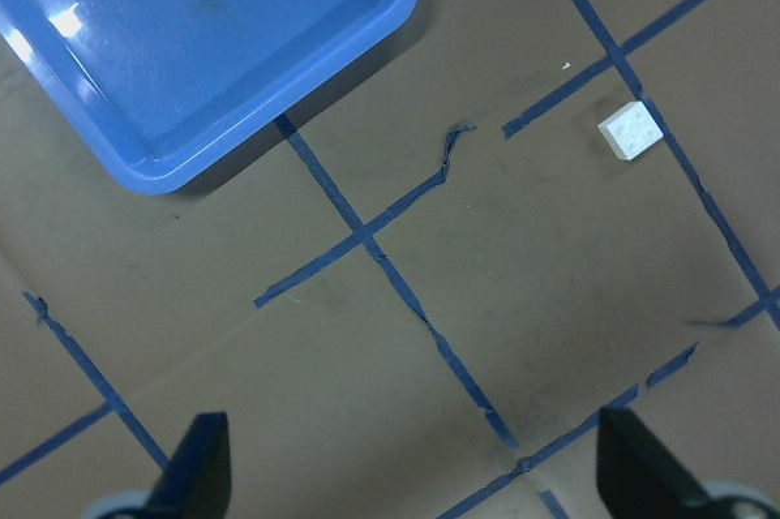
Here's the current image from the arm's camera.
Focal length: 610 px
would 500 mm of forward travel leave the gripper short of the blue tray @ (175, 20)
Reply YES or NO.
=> NO
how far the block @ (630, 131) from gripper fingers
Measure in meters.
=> 0.362 m
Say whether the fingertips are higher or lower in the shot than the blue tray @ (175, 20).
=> lower
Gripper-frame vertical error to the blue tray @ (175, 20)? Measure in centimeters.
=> 16.3 cm up
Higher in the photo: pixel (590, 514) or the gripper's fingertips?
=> the gripper's fingertips
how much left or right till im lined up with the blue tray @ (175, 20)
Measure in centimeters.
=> 15.4 cm to the left
